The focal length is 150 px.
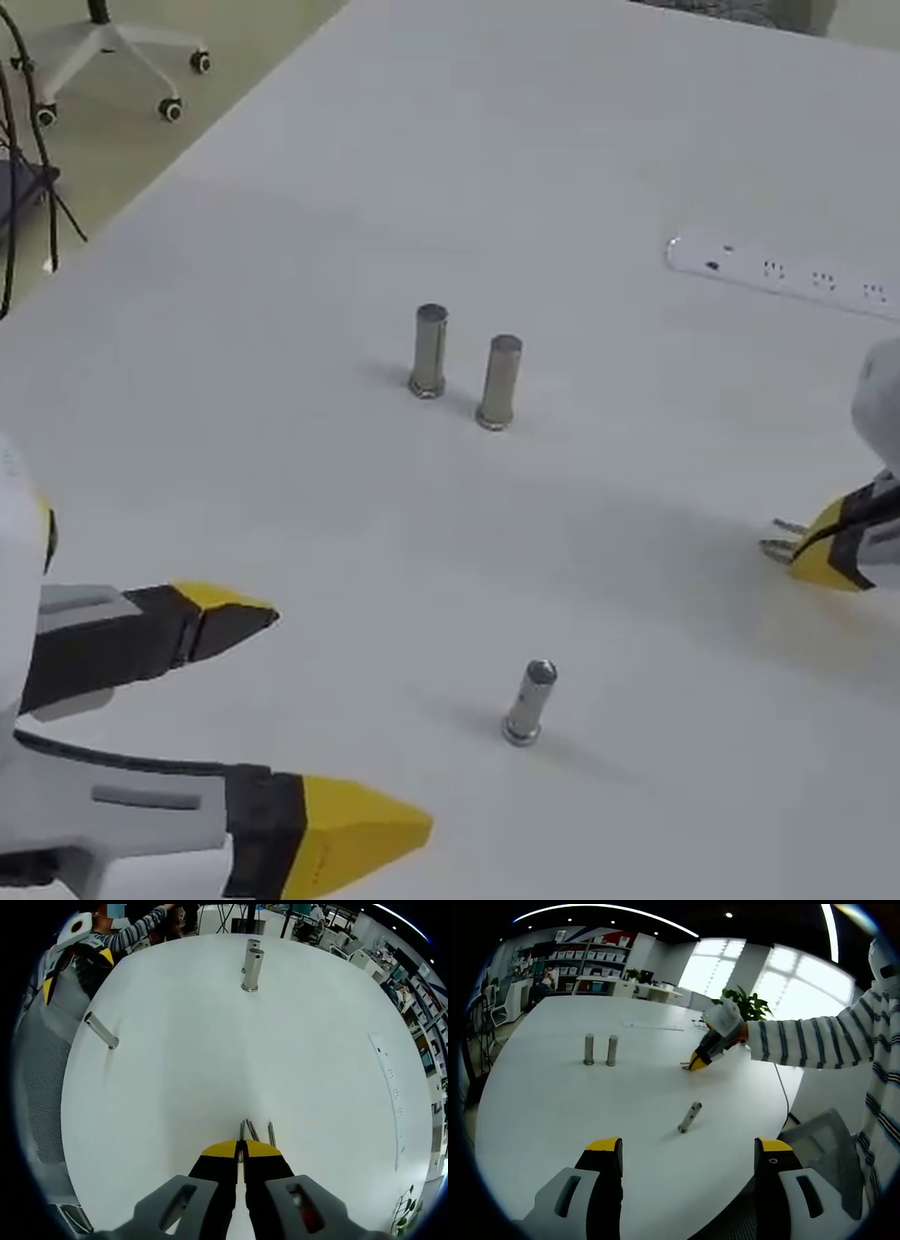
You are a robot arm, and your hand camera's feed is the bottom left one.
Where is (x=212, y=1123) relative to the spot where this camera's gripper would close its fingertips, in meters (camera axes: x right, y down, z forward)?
(-0.023, -0.019, 0.001)

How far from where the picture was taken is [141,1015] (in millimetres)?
166

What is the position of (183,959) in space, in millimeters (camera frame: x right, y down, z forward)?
(-104, -242, 228)

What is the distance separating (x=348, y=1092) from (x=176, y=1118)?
0.20 meters

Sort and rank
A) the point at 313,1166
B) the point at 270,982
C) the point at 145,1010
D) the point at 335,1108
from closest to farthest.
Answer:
the point at 313,1166, the point at 335,1108, the point at 145,1010, the point at 270,982

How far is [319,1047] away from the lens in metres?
0.17

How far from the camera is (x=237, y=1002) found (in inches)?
7.11

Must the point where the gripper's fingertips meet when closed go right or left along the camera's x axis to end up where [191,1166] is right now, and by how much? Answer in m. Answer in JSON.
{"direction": "left", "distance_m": 0.042}

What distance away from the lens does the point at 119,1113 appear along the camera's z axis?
0.12 m

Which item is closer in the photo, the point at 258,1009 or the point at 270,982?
the point at 258,1009

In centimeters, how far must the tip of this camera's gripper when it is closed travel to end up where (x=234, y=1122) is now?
2.0

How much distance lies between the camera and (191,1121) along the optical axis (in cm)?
12.5

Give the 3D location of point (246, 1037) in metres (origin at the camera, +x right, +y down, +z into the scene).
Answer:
(0.015, -0.041, 0.160)

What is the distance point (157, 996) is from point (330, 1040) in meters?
0.26

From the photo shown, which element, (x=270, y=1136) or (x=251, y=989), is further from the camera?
(x=251, y=989)

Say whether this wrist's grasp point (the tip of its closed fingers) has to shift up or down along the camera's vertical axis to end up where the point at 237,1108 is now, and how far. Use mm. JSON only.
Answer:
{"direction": "up", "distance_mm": 32}

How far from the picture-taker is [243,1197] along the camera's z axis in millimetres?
102

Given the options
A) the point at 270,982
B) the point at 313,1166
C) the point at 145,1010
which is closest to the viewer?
the point at 313,1166

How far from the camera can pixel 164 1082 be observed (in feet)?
0.45

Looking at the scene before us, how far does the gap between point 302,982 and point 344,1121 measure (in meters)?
0.25

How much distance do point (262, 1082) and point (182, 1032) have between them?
105mm

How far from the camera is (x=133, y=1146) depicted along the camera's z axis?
11.0 cm

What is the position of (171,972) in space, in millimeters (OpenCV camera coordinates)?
(-112, -187, 207)

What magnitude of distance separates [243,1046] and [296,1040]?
6.6 cm

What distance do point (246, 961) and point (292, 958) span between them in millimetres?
218

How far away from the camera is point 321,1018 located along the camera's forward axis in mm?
186

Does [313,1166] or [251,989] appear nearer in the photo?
[313,1166]
